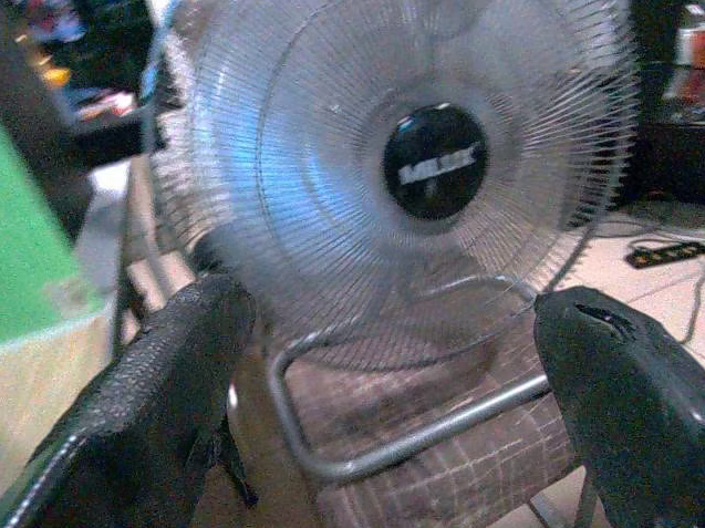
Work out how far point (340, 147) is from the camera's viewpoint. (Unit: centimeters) 30.4cm
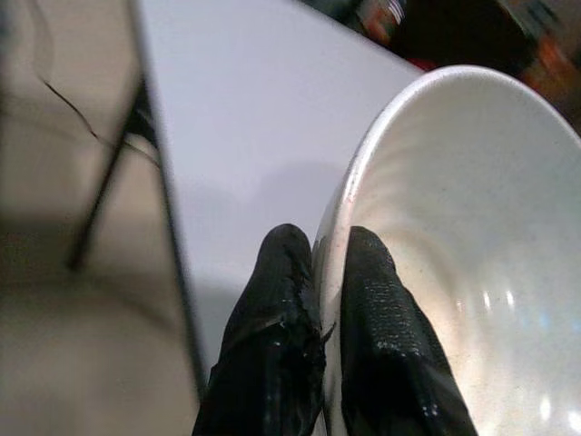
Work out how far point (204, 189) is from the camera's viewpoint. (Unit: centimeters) 21.6cm
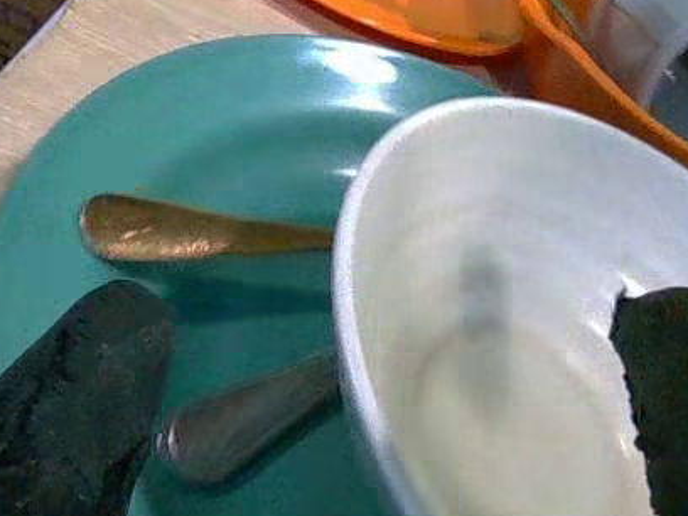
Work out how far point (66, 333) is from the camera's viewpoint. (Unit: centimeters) 7.9cm
